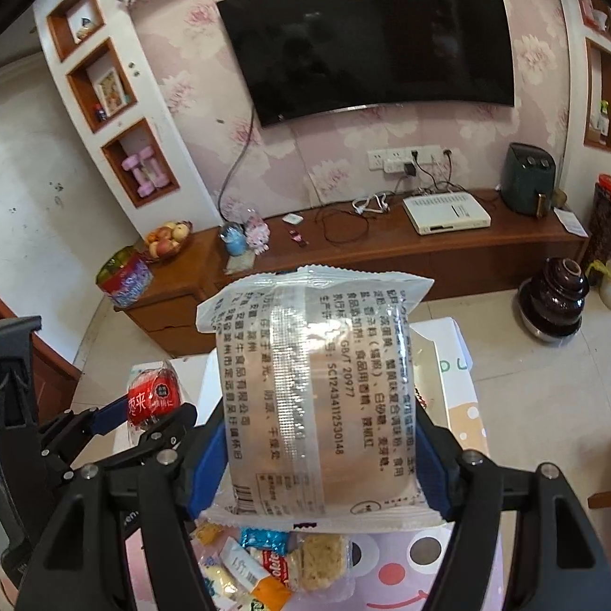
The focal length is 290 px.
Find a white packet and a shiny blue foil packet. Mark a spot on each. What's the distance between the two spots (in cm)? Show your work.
White packet: pixel (313, 344), depth ≈ 9.6 cm
Shiny blue foil packet: pixel (253, 537), depth ≈ 28.8 cm
Difference across the image ≈ 28.1 cm
Depth difference = 28.8 − 9.6 = 19.2 cm
Distance = √(difference across the image² + depth difference²) = √(28.1² + 19.2²) = 34.0 cm
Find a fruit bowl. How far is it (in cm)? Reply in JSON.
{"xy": [167, 240], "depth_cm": 105.7}
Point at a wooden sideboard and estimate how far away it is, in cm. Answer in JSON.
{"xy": [473, 262], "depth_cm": 104.1}
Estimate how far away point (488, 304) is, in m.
1.18
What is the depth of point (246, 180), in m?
1.17
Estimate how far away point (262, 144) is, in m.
1.03
